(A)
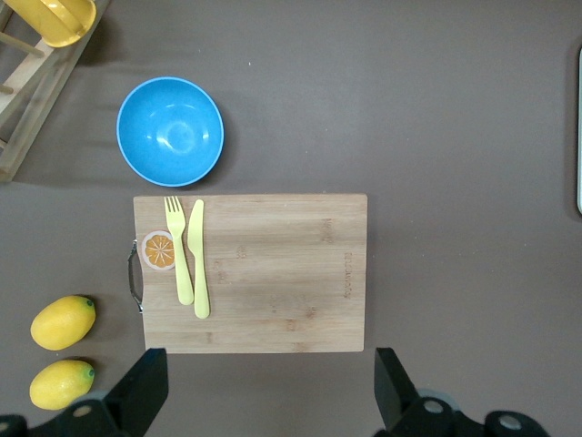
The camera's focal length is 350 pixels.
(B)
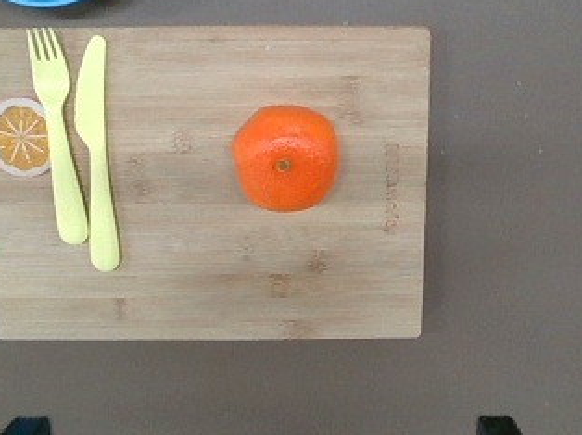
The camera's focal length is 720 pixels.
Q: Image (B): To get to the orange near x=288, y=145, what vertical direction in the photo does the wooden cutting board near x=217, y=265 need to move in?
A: up
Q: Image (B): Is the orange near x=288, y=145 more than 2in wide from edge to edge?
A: yes
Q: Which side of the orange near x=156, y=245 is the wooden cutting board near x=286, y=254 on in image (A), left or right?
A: right
